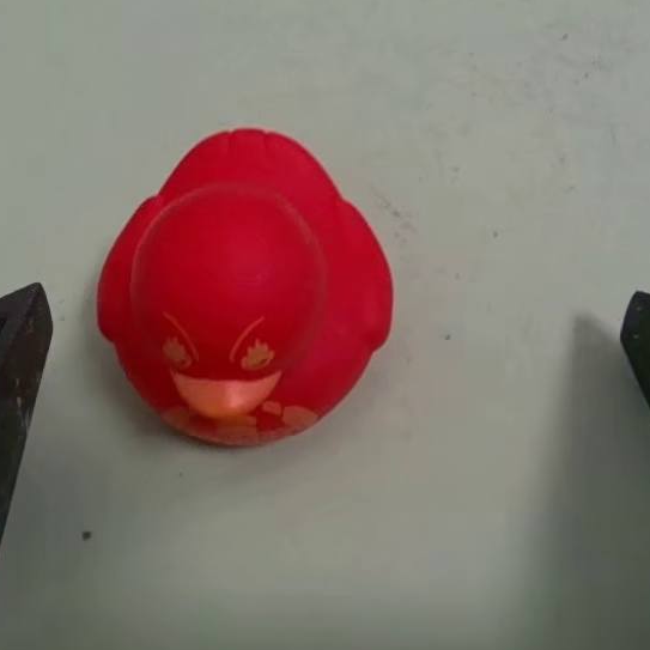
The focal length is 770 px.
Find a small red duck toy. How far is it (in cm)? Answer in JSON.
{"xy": [245, 278], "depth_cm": 9.5}
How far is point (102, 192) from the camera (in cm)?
15.3
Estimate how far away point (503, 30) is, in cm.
16.6
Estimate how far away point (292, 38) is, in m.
0.168
